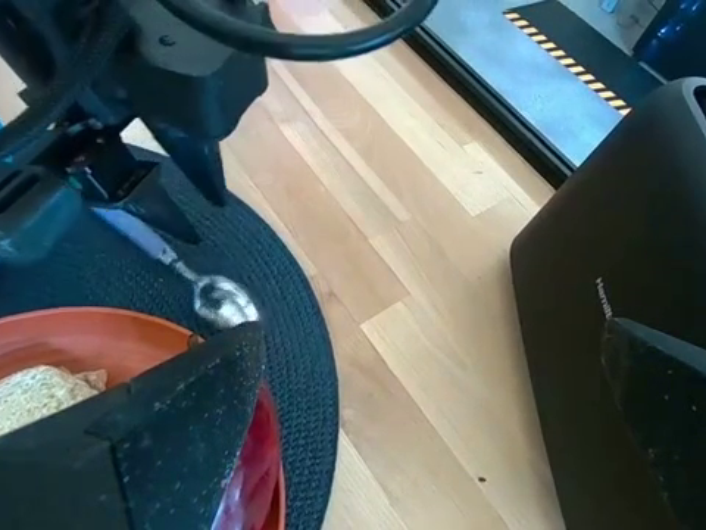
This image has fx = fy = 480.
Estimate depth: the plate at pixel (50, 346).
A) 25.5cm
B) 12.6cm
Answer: A)
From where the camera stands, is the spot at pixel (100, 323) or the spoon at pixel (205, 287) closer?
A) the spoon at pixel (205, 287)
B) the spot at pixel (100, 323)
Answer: B)
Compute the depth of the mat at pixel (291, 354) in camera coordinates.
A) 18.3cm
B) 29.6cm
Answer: B)
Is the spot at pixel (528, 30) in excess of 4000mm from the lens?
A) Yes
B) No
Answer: B)
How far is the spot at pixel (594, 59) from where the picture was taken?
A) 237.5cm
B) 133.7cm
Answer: A)
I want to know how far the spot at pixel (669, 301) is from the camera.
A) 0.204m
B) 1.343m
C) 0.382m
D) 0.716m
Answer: A)
